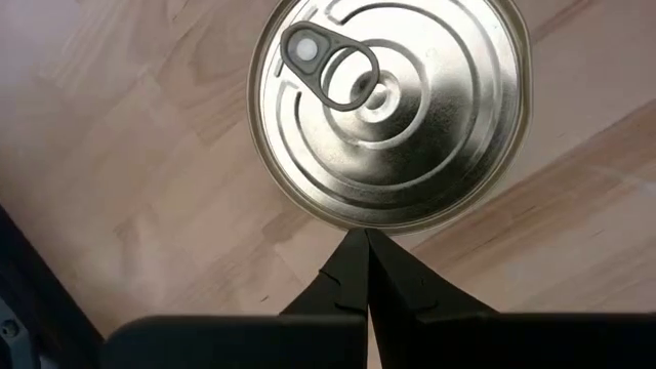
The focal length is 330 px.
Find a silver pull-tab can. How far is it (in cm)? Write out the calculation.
Pixel: (391, 91)
Edges: (249, 116), (530, 116)
Span in pixels = 530 - 249 = 281 px
Real span ≈ 12.1 cm
Distance = focal length · real span / span in pixels = 330 · 12.1 / 281 = 14.2 cm
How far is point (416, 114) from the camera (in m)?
0.141
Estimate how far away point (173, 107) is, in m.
0.167
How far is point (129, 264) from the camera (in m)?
0.192
